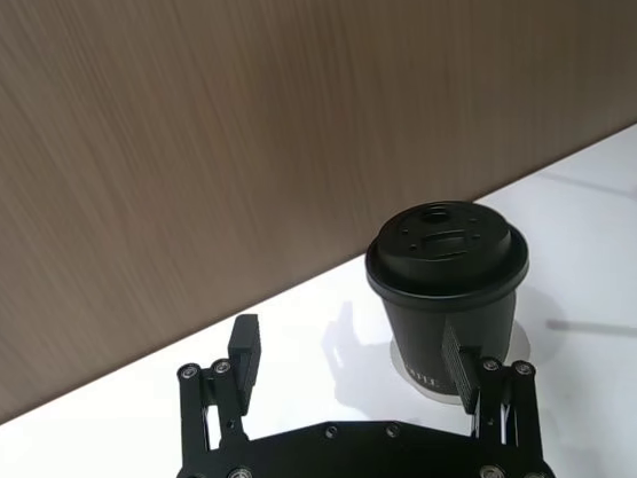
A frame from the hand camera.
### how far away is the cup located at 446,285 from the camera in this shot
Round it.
8 inches.

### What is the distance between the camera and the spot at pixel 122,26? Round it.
11 inches.

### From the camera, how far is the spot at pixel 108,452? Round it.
11 inches.

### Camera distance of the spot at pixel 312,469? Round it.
4 inches.

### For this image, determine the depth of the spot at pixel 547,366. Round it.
10 inches.

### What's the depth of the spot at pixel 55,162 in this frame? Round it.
12 inches.

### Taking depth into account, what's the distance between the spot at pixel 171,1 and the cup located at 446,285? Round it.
10 inches.

